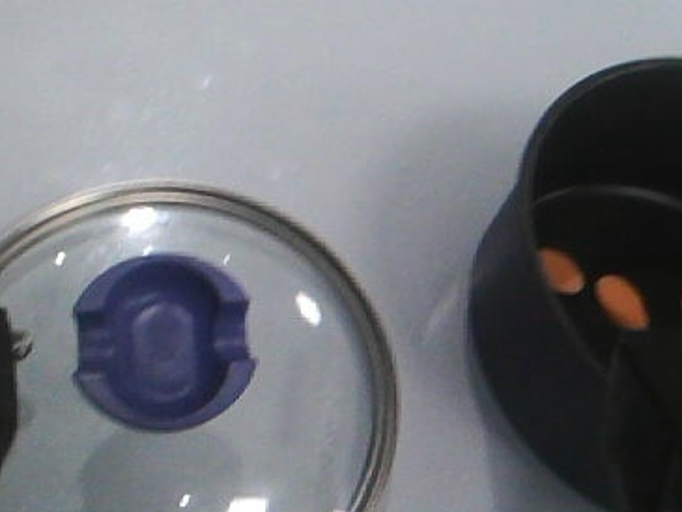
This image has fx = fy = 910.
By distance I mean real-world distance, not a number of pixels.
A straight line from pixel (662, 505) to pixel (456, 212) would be 31.7 cm long.
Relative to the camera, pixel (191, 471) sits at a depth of 33.6 cm.
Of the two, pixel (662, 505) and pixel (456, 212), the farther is pixel (456, 212).
